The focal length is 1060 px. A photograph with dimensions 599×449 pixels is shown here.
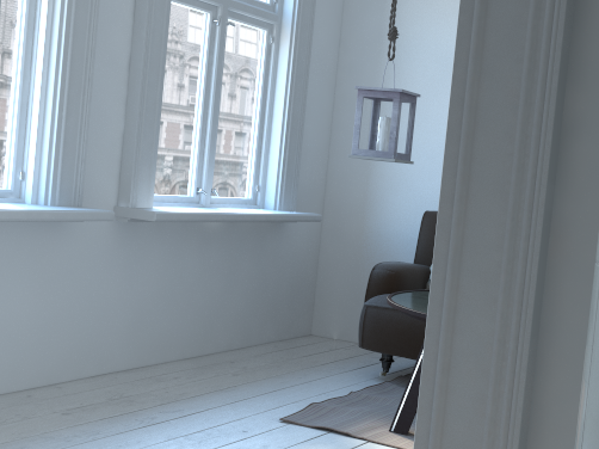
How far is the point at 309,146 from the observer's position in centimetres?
613

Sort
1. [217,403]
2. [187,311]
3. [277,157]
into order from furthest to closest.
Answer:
[277,157] > [187,311] > [217,403]

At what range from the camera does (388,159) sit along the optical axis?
15.1 feet

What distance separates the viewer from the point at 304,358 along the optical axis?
5.58 metres

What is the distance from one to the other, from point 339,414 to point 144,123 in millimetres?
1540

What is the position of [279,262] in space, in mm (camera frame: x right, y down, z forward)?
(-108, 211, 5987)

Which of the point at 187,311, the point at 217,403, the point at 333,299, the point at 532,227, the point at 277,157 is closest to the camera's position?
the point at 532,227

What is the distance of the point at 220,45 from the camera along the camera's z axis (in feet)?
17.4

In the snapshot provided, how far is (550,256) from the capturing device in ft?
5.23

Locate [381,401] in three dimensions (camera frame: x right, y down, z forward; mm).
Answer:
(361, 781, 4648)

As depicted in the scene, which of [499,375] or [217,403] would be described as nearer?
[499,375]

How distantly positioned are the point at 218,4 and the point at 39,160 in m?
1.41

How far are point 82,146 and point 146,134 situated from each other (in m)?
0.40

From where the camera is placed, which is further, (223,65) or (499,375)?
(223,65)

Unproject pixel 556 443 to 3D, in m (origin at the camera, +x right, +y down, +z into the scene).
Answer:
(0.39, 0.33, 1.59)

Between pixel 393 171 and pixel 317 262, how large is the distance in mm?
731

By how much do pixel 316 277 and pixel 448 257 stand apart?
4.76m

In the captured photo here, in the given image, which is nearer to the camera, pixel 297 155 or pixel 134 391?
pixel 134 391

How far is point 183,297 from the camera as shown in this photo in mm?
5247

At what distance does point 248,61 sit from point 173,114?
0.68 m

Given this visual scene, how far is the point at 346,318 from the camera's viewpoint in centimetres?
627

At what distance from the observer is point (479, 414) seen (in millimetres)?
1597

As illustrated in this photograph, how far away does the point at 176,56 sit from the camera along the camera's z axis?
16.8 feet
